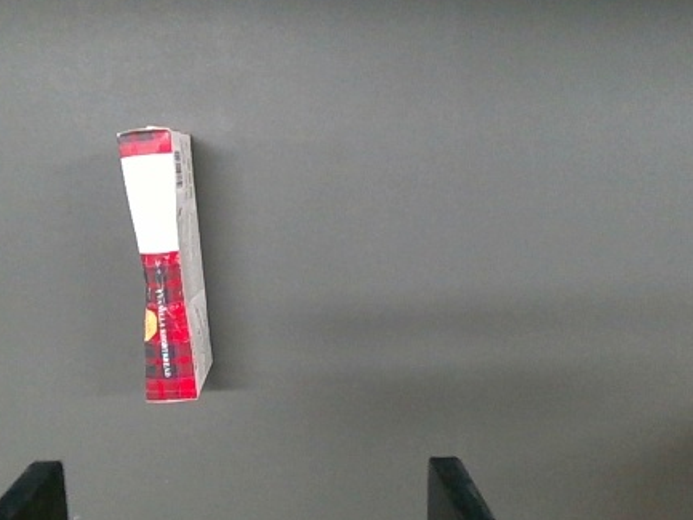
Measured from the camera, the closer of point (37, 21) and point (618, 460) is point (37, 21).
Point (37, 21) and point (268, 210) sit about 23.8 centimetres from each other.
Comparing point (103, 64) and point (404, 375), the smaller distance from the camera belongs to point (103, 64).
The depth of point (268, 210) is 52.0 centimetres.
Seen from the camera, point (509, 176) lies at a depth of 53.4 centimetres.
